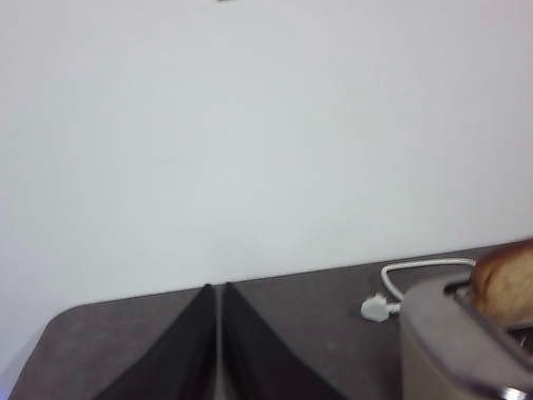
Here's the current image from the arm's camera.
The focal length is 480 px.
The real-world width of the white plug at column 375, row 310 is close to 3.8 cm.
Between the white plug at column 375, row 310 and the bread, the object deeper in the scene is the white plug.
